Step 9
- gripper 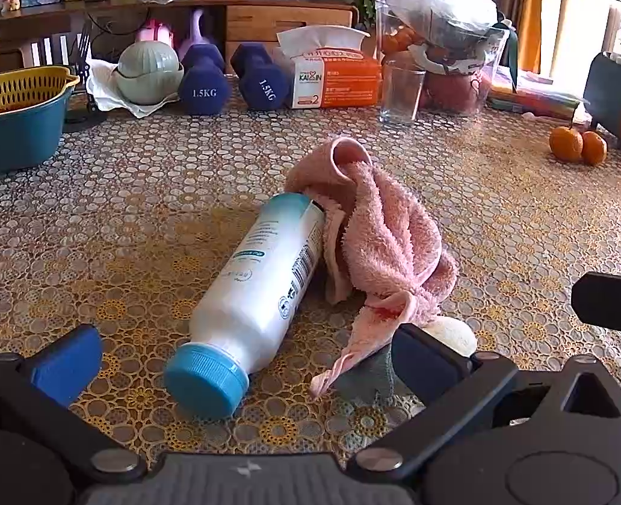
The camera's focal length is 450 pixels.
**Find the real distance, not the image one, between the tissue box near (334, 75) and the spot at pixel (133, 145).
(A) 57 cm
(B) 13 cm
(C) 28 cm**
C

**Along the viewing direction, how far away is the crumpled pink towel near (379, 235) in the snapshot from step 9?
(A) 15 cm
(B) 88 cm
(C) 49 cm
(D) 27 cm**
D

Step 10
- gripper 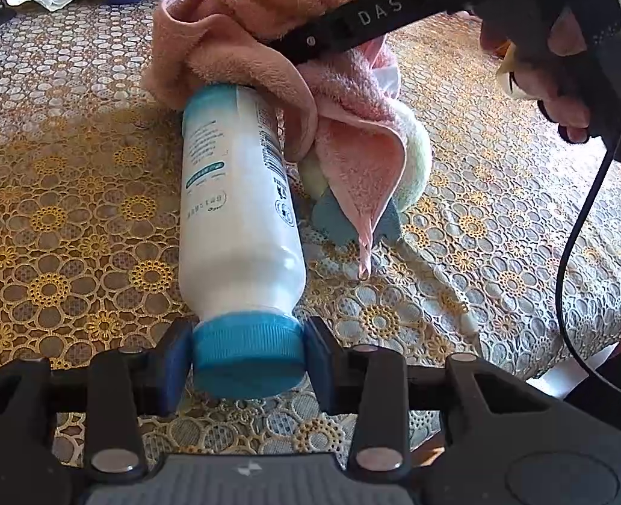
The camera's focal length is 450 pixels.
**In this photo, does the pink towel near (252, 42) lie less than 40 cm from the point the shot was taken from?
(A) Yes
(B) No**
A

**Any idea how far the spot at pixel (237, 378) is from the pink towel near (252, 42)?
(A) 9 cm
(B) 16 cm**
B

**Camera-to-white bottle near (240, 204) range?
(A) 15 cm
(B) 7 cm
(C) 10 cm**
A

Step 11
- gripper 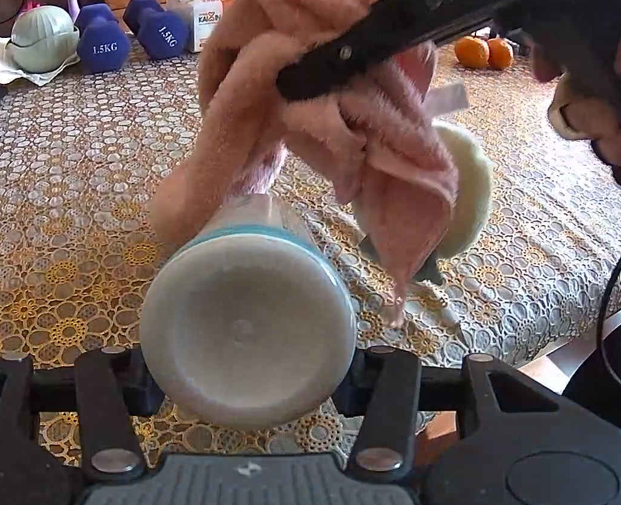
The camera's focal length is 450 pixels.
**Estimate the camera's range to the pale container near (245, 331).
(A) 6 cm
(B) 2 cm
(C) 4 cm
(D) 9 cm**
D

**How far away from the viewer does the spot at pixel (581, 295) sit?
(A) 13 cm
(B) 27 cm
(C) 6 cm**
B

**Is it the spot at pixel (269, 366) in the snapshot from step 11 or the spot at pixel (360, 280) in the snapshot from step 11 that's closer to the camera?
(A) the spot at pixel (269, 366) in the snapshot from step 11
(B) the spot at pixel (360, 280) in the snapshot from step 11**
A

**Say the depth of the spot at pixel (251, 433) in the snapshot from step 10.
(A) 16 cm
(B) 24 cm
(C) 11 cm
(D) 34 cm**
A

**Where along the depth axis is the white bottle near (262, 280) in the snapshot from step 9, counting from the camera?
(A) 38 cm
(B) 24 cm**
B

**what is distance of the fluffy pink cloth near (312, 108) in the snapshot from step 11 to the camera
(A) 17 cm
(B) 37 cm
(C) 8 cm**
A

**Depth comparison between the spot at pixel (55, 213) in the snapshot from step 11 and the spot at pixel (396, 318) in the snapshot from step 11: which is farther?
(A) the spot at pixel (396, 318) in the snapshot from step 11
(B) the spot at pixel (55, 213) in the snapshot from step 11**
B

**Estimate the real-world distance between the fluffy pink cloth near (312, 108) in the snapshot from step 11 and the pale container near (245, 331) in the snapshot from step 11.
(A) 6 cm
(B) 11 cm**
B

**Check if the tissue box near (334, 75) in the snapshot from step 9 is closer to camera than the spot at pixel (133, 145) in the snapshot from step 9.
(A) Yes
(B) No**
B

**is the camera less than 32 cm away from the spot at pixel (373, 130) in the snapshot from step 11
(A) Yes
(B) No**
A

